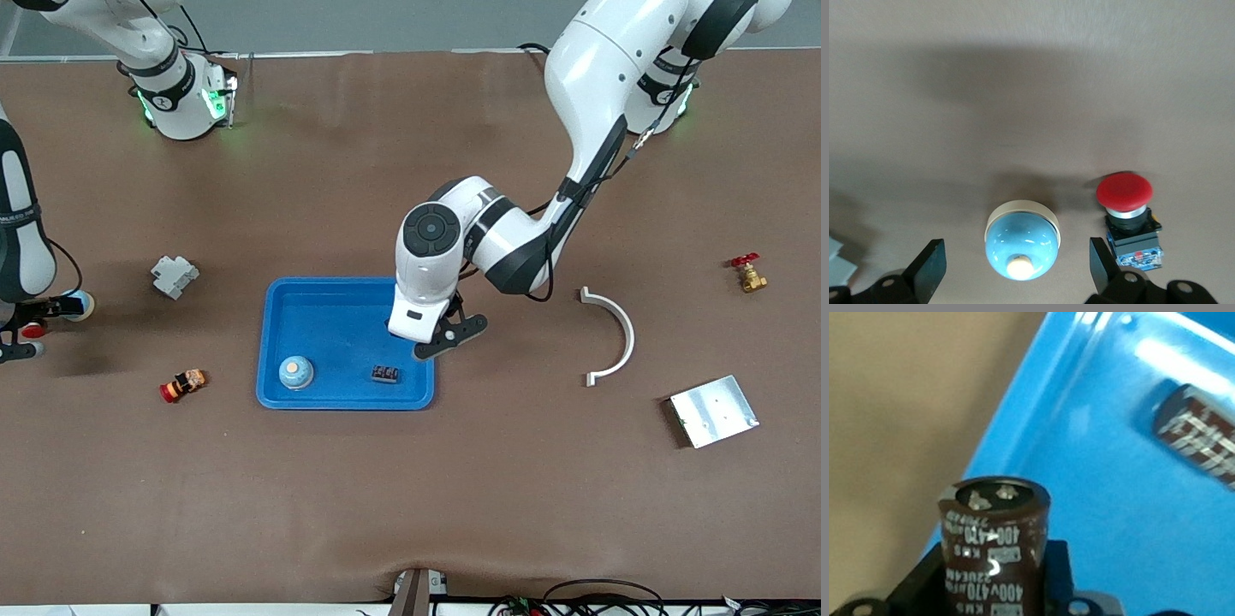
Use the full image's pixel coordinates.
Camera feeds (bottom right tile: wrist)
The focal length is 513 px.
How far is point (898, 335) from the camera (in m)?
0.237
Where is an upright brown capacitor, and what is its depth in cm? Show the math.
Position in the image: (994, 579)
Edges: (947, 590), (1041, 590)
Size in the image = 1041 − 947 = 94 px
Actual size ≈ 2.4 cm
Distance = focal length × actual size ÷ size in the image = 513 × 2.4 ÷ 94 = 13.1 cm
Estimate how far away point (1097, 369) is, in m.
0.241
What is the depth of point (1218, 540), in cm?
25.4
